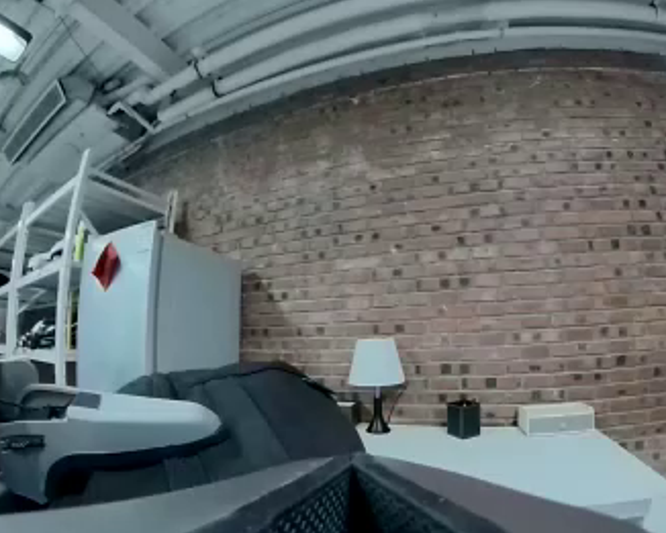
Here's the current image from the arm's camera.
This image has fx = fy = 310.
<question>Please give distance of the table located at (515, 458) from the backpack located at (250, 409).
(1) 3.713 m (2) 2.313 m (3) 1.440 m (4) 0.897 m</question>
<answer>(4) 0.897 m</answer>
<question>Tell me which of the backpack located at (250, 409) and the table located at (515, 458) sits nearer to the lens.
(1) the backpack (2) the table</question>
<answer>(1) the backpack</answer>
<question>From the camera, how far is point (233, 84)?
(1) 1.650 m (2) 3.261 m</question>
<answer>(1) 1.650 m</answer>
<question>quick q: point (587, 356) under 0.5 m from the cam?
(1) Yes (2) No</question>
<answer>(2) No</answer>
<question>Could you estimate how far point (266, 78) is from the camera?
(1) 2.901 m (2) 5.135 m (3) 1.638 m</question>
<answer>(3) 1.638 m</answer>
<question>How far off is point (291, 352) from point (233, 84)?
(1) 3.219 m (2) 1.522 m (3) 6.805 m</question>
<answer>(2) 1.522 m</answer>
<question>I want the one farther from the camera, point (434, 440) or point (291, 352).
(1) point (434, 440) (2) point (291, 352)</question>
<answer>(2) point (291, 352)</answer>
<question>Is the camera closer to point (620, 272) than to point (560, 90)?
(1) Yes (2) No</question>
<answer>(1) Yes</answer>
